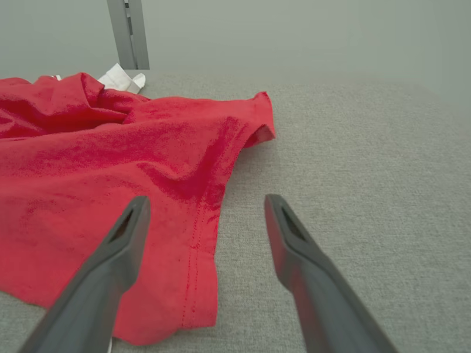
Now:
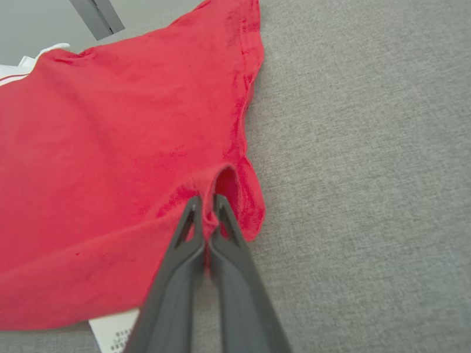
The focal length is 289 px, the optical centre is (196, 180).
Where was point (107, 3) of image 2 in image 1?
[143, 45]
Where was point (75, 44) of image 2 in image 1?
[101, 66]
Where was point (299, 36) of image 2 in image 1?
[312, 118]
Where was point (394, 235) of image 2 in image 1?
[368, 252]
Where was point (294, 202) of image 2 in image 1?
[304, 219]
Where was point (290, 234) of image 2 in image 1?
hidden
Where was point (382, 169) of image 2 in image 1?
[363, 212]
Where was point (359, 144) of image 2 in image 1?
[349, 194]
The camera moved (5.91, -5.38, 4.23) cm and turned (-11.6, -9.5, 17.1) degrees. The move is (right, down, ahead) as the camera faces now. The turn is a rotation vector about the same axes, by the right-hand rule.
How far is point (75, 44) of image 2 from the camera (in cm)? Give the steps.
Match in image 1: (101, 66)
Lens distortion: small
Corrected for the turn = (101, 66) rotated by (11.6, 9.5, -17.1) degrees = (106, 29)
Shift in x = 106 − 75 = 31 px
Pixels from centre = 106 − 196 = -90 px
Depth = (focal length × move right − pixels from centre × move ahead) / shift = (289 × 5.91 − (-90) × 4.23) / 31 = (1707.99 − (-380.7)) / 31 = 2088.69 / 31 = 67.4 cm
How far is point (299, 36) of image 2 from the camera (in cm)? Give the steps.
Match in image 1: (312, 118)
Lens distortion: small
Corrected for the turn = (312, 118) rotated by (11.6, 9.5, -17.1) degrees = (347, -1)
Shift in x = 347 − 299 = 48 px
Pixels from centre = 347 − 196 = 151 px
Depth = (focal length × move right − pixels from centre × move ahead) / shift = (289 × 5.91 − 151 × 4.23) / 48 = (1707.99 − 638.73) / 48 = 1069.26 / 48 = 22.3 cm
